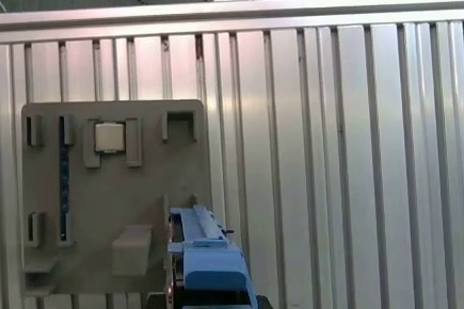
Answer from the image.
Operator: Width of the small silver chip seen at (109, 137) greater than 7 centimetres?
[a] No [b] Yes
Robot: a
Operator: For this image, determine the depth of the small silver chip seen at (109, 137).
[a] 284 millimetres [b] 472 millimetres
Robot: b
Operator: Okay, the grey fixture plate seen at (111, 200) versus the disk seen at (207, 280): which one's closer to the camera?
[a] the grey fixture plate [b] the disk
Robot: b
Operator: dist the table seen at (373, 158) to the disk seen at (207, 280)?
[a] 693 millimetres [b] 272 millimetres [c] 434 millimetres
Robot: c
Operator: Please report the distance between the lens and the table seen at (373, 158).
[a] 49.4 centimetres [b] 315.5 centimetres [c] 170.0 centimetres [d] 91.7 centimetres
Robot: a
